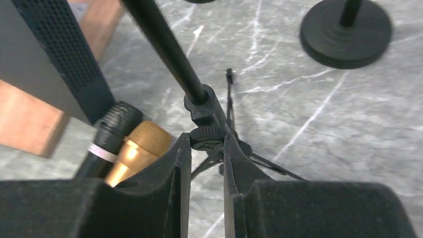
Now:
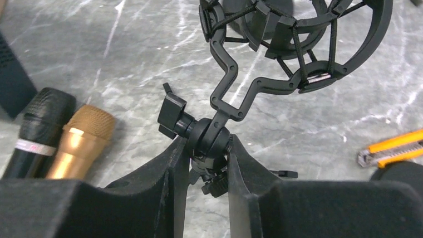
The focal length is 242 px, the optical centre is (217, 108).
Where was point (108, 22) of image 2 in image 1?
[185, 45]
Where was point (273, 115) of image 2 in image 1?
[348, 161]
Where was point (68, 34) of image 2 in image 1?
[151, 56]
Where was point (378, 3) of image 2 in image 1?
moved
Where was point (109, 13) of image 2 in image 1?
[188, 37]
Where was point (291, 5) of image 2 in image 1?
[389, 28]
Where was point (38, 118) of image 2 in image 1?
[108, 127]
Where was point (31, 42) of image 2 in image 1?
[123, 61]
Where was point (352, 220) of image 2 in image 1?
on the gripper
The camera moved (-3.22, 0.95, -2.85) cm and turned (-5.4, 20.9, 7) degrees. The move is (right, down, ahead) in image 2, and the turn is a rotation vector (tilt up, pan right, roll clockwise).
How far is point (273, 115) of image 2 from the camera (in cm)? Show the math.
Same point in image 1: (348, 161)
Lens distortion: small
With the camera's turn undone = (348, 161) rotated by (5.4, -20.9, -7) degrees = (252, 123)
Parallax in x = 252 − 273 = -21 px
Pixels from centre = 252 − 217 = 35 px
Depth = (focal length × move right − pixels from centre × move ahead) ÷ parallax = (242 × (-3.22) − 35 × (-2.85)) ÷ (-21) = (-779.24 − (-99.75)) ÷ (-21) = -679.49 ÷ (-21) = 32.4 cm
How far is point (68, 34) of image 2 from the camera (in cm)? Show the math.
Same point in image 1: (151, 56)
Lens distortion: small
With the camera's turn undone = (151, 56) rotated by (5.4, -20.9, -7) degrees = (27, 35)
Parallax in x = 27 − 68 = -41 px
Pixels from centre = 27 − 217 = -190 px
Depth = (focal length × move right − pixels from centre × move ahead) ÷ parallax = (242 × (-3.22) − (-190) × (-2.85)) ÷ (-41) = (-779.24 − 541.5) ÷ (-41) = -1320.74 ÷ (-41) = 32.2 cm
